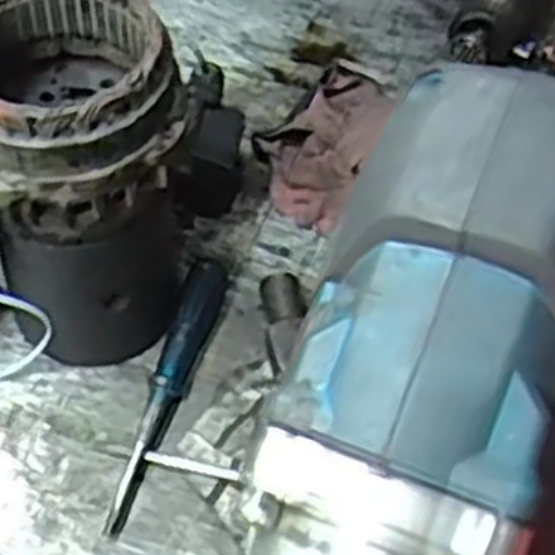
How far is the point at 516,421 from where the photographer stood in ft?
0.619

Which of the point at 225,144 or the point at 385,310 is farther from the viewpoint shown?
the point at 225,144

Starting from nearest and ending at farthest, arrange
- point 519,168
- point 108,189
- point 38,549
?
point 519,168
point 108,189
point 38,549

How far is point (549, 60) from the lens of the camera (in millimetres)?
905

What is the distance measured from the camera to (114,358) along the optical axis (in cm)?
69.9

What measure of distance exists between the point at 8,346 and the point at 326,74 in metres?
0.343

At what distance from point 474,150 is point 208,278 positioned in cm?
53.4

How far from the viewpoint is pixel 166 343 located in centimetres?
69.6

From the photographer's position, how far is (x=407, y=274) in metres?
0.199

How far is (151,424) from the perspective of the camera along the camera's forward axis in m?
0.664

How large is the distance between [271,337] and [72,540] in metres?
0.180

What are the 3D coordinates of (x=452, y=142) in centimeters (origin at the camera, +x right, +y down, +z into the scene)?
(3.3, -2.5, 20.0)

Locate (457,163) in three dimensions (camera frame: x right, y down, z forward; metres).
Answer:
(0.033, -0.021, 0.198)

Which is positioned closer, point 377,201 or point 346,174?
point 377,201

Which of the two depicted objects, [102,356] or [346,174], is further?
[346,174]

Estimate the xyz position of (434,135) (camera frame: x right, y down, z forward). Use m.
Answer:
(0.030, -0.027, 0.201)

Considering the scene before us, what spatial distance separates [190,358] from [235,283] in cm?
8.1

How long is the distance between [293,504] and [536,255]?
0.064 m

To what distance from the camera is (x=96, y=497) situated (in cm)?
64.1

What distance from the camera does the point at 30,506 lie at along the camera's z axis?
0.635m

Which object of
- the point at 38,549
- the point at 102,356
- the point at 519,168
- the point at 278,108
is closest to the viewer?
the point at 519,168

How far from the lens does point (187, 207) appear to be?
2.530ft

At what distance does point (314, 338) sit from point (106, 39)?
441mm
